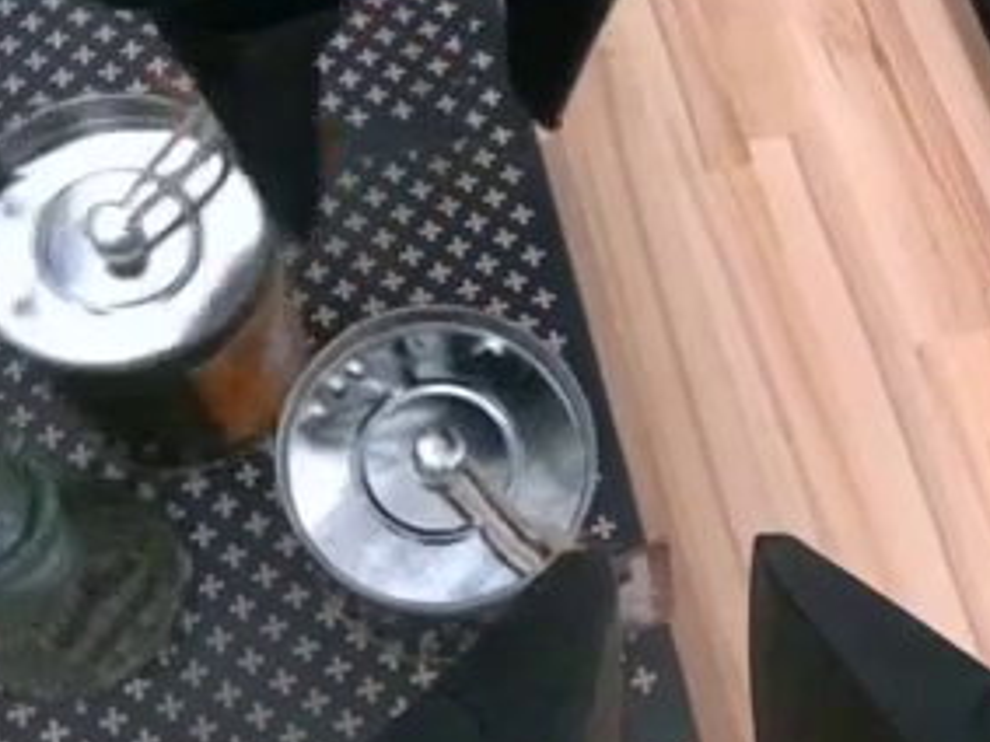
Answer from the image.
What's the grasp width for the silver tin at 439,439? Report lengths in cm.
7.6 cm.
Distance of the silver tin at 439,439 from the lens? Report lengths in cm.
27.3 cm.
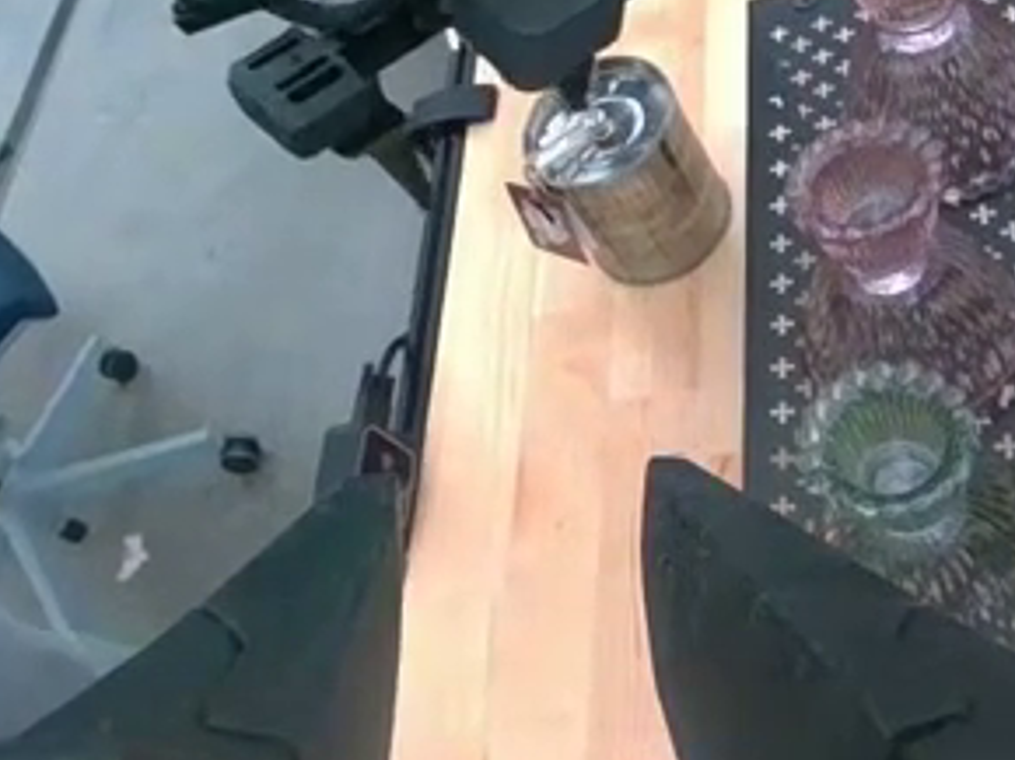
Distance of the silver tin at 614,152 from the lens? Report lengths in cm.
48.9 cm.
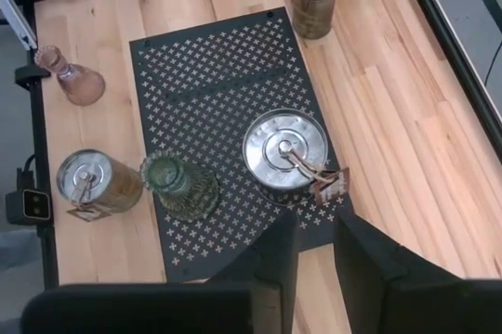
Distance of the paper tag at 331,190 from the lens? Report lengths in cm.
27.7 cm.
